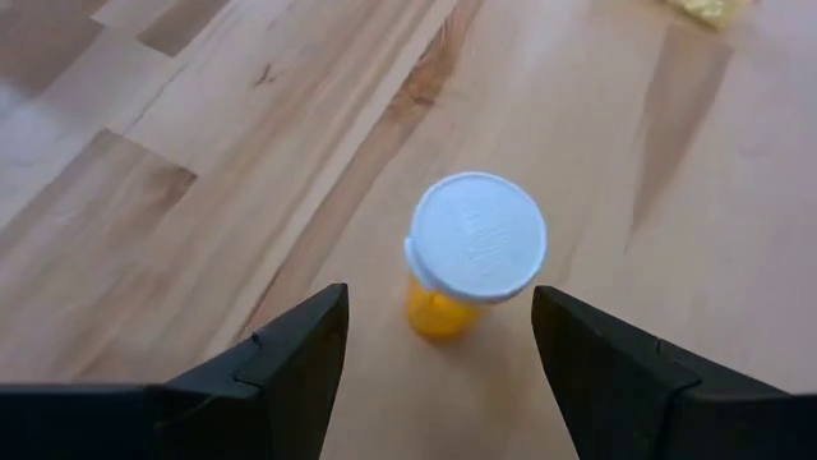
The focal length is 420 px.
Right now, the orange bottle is 3.7 cm from the gripper tips.
